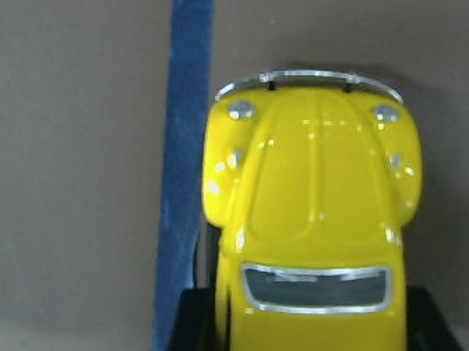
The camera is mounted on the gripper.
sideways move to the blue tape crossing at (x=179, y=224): 3.0 centimetres left
